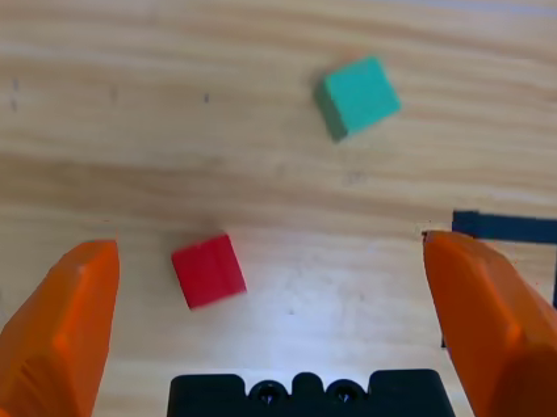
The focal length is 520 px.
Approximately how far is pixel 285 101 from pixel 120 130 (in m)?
0.122

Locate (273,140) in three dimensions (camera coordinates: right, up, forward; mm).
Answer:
(-4, 49, 380)

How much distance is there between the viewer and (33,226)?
14.06 inches

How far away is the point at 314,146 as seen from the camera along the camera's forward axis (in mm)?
383

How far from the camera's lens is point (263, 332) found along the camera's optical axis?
373 mm

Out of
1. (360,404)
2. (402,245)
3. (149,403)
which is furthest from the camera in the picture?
(402,245)

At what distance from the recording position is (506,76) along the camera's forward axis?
0.401m

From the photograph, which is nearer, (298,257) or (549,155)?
(298,257)

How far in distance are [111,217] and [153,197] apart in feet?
0.109

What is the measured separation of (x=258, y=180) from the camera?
37.7cm

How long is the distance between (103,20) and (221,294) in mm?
216

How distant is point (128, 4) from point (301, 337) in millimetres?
273

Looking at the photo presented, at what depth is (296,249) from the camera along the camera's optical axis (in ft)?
1.241

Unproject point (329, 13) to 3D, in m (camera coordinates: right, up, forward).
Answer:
(0.037, 0.143, 0.388)

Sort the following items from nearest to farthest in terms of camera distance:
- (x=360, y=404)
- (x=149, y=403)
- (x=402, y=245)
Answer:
(x=360, y=404), (x=149, y=403), (x=402, y=245)

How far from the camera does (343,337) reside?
38.0 centimetres

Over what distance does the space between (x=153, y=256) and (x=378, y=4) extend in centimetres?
24.9

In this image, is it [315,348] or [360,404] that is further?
[315,348]

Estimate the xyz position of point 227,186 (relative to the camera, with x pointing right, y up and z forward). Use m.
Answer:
(-0.037, 0.016, 0.374)

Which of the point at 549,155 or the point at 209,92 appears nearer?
the point at 209,92

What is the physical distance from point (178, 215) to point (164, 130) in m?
0.062

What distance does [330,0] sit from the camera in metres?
0.388

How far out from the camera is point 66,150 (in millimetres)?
362
